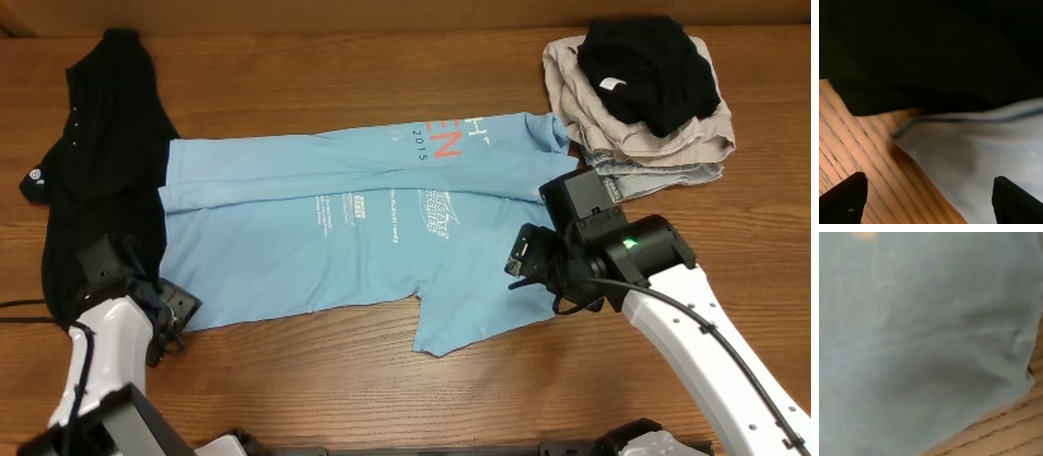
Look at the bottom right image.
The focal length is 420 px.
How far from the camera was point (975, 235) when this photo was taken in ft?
0.69

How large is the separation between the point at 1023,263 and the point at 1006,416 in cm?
8.2

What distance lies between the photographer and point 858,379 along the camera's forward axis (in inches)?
9.08

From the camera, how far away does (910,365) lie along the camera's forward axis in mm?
225

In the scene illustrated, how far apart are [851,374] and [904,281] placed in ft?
0.20

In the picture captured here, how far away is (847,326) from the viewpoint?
225 millimetres

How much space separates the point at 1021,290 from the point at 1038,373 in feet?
0.15

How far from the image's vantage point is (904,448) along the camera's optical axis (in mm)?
233

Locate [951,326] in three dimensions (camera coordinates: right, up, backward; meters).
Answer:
(0.010, 0.009, -0.219)

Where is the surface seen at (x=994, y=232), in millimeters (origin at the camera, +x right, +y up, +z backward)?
(30, 54, -210)

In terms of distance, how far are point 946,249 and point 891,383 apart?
3.02 inches

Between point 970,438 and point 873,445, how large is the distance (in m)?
0.06

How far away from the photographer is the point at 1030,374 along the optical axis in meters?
0.22

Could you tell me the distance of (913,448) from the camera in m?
0.23

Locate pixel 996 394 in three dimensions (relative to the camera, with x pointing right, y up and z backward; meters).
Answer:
(0.032, -0.025, -0.219)

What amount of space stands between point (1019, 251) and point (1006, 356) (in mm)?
52

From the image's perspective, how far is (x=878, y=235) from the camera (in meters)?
0.21

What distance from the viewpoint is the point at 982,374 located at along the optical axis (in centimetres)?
22.0
